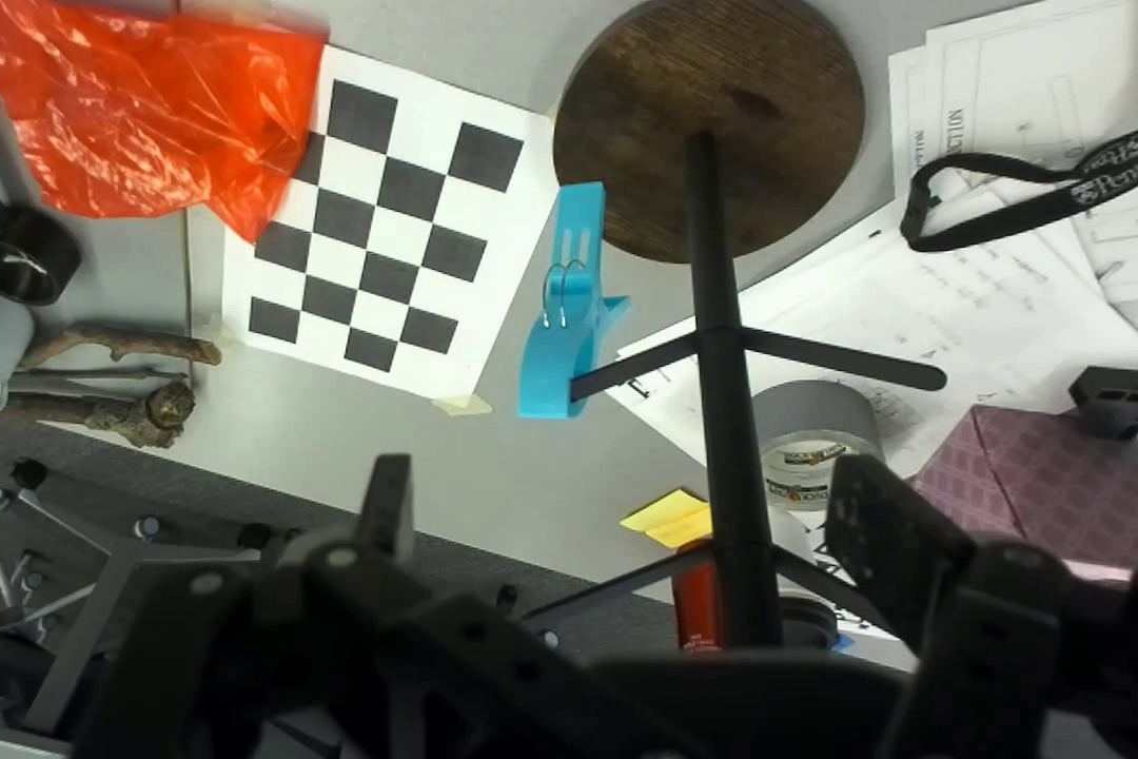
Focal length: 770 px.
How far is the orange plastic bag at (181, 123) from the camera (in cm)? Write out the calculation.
Actual span ≈ 18.6 cm
Edges: (0, 95), (305, 142)
Apparent span = √((305 − 0)² + (142 − 95)²) = 309 px
Distance from the camera = focal length × actual span ÷ apparent span = 770 × 18.6 ÷ 309 = 46.3 cm
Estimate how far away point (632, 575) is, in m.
0.249
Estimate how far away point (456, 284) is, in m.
0.565
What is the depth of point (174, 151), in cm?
49.5
